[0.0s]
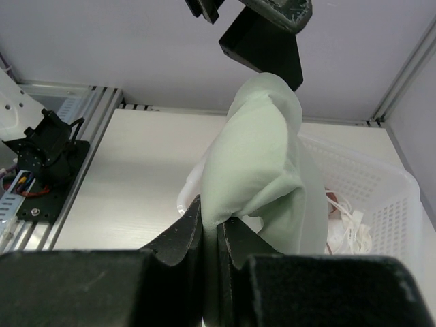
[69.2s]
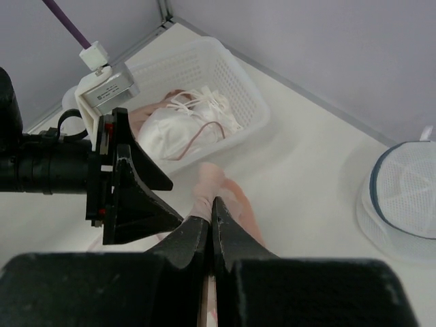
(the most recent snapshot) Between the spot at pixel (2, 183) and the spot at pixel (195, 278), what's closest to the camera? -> The spot at pixel (195, 278).
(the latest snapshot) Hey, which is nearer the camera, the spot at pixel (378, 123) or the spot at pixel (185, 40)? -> The spot at pixel (378, 123).
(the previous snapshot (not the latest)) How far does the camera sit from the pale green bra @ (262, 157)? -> 10.6 cm.
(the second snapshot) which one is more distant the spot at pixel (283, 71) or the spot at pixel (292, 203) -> The spot at pixel (283, 71).
